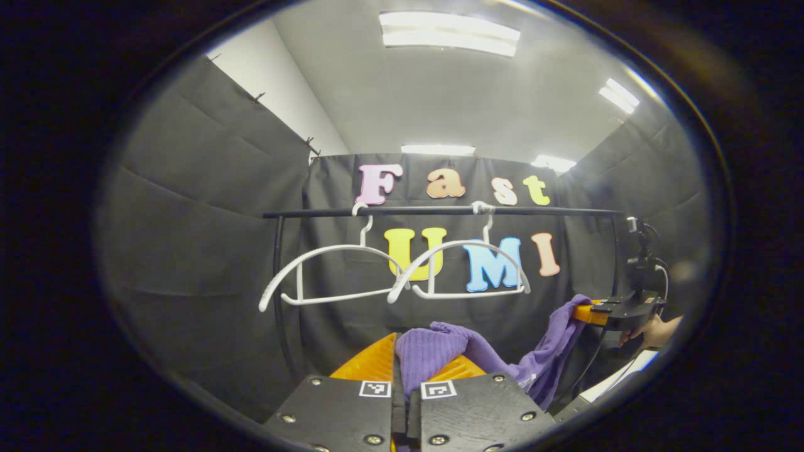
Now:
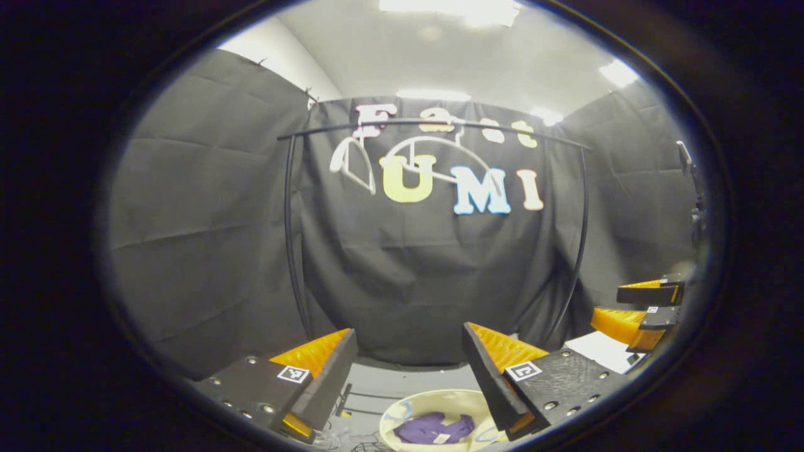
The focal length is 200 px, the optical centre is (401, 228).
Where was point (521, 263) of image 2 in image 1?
[536, 330]
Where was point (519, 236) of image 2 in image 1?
[535, 306]
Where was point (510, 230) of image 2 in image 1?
[526, 301]
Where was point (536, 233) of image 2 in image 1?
[553, 300]
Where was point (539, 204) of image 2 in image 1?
[555, 269]
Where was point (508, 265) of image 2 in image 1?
[522, 334]
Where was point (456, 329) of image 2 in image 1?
hidden
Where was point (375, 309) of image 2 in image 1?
hidden
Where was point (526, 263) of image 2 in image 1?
[541, 330]
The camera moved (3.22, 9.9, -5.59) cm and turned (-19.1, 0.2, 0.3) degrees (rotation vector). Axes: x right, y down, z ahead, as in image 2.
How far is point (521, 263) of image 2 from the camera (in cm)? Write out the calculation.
Match in image 1: (536, 330)
Lens distortion: too large to triangulate
Depth ≈ 90.5 cm
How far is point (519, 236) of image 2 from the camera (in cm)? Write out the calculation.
Match in image 1: (535, 306)
Lens distortion: too large to triangulate
Depth ≈ 94.1 cm
